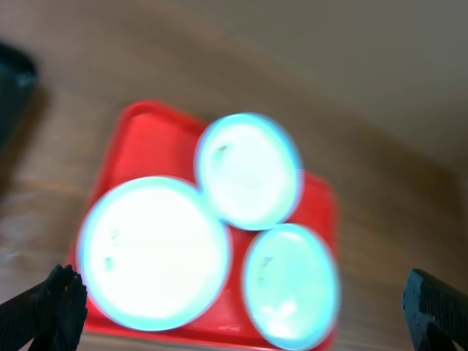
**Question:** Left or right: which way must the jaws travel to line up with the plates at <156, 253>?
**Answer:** Left

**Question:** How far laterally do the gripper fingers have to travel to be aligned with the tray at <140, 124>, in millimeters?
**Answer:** 143 millimeters to the left

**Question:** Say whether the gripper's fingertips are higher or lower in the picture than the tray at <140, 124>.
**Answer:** Lower

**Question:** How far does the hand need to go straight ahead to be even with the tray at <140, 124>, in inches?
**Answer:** 14.2 inches

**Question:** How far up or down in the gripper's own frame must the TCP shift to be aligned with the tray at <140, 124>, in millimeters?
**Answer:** 62 millimeters down

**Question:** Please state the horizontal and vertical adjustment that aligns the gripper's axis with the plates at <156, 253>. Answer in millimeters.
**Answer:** 109 millimeters to the left / 193 millimeters down

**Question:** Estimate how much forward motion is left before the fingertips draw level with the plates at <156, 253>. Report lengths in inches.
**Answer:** 9.6 inches

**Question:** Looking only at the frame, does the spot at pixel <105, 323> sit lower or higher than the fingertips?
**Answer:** Lower

